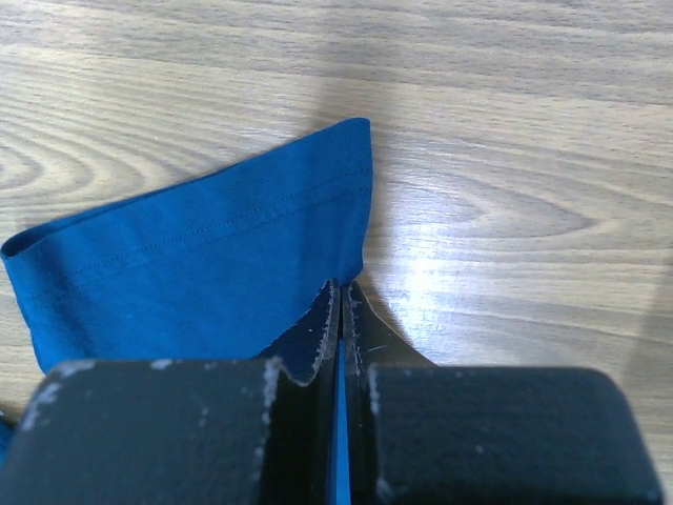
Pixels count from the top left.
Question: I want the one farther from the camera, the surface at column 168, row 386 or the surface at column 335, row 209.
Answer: The surface at column 335, row 209.

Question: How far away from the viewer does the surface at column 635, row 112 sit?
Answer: ~15.0 cm.

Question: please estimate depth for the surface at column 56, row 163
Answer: ~16.1 cm.

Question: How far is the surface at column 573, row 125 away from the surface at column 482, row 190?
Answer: ~4.0 cm.

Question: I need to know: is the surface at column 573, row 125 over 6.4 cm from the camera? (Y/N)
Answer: Y.

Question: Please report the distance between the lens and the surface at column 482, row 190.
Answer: ~16.0 cm.

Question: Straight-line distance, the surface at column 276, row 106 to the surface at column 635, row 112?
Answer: ~13.4 cm.

